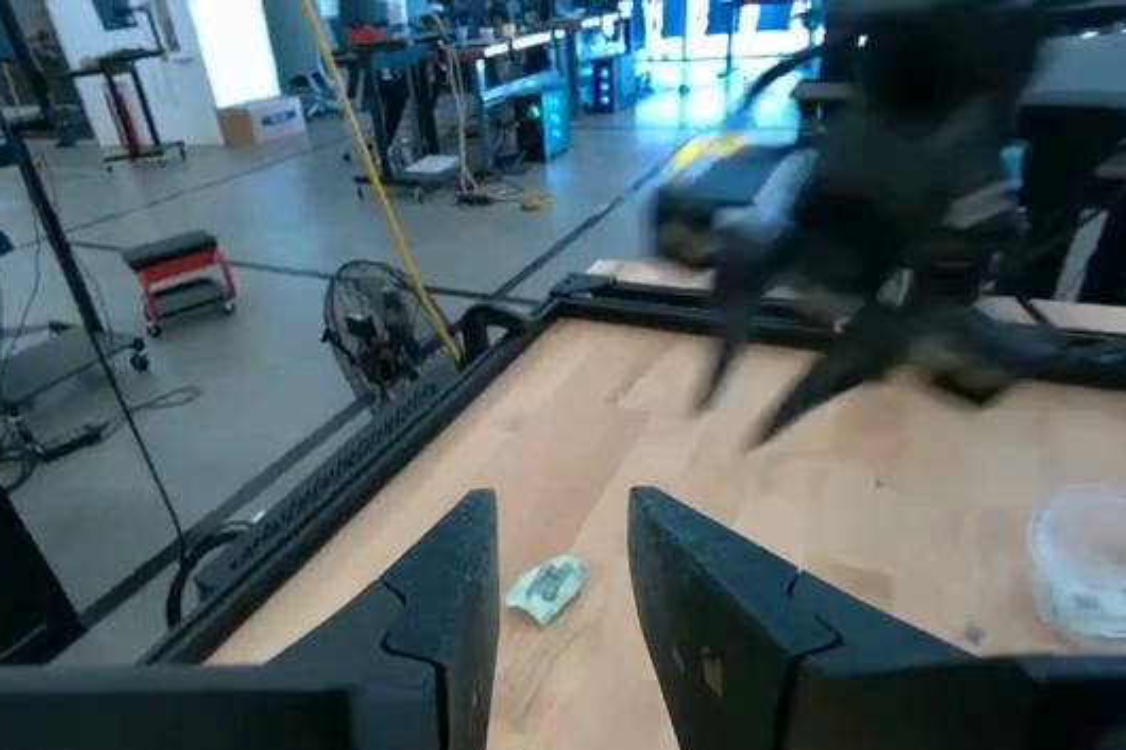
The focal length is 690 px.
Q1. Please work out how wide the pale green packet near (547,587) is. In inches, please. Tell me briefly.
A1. The width of the pale green packet near (547,587) is 1.3 in.

